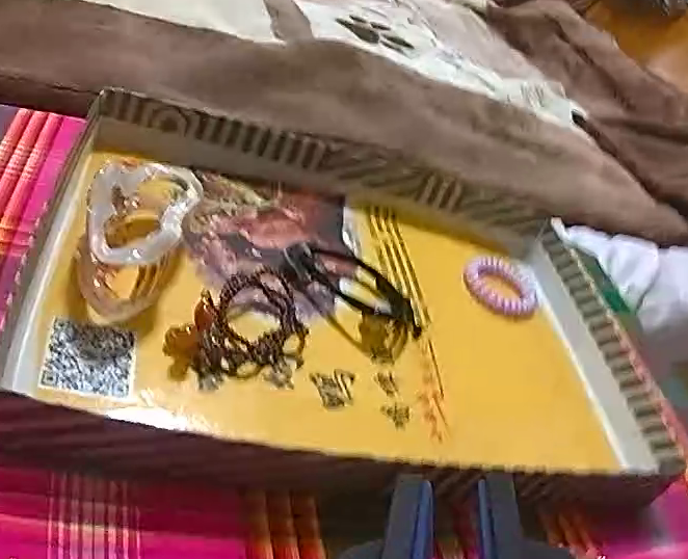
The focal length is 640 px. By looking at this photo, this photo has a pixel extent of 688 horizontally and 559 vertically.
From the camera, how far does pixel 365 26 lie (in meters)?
1.001

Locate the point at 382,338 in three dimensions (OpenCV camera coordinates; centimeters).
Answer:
(2.0, 3.0, 33.0)

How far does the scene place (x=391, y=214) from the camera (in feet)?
1.428

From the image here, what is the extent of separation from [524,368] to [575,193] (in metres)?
0.523

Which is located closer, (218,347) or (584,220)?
(218,347)

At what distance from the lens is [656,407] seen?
0.324 metres

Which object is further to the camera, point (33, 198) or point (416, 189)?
point (416, 189)

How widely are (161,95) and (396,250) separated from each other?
0.881 ft

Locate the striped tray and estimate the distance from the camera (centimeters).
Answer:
[263,453], 21.5 centimeters

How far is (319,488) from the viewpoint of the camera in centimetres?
23.6

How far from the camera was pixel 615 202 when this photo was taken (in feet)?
2.835

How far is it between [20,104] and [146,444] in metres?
0.352

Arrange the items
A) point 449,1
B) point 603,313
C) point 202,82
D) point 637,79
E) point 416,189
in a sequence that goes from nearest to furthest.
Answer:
point 603,313 → point 416,189 → point 202,82 → point 637,79 → point 449,1

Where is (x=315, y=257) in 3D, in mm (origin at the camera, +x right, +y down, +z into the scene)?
(-16, -12, 345)

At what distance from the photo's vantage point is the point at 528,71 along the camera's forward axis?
134.3cm

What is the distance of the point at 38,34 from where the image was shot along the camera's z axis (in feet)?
1.713

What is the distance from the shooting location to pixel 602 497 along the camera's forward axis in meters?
0.281

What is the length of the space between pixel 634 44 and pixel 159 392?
2065 mm
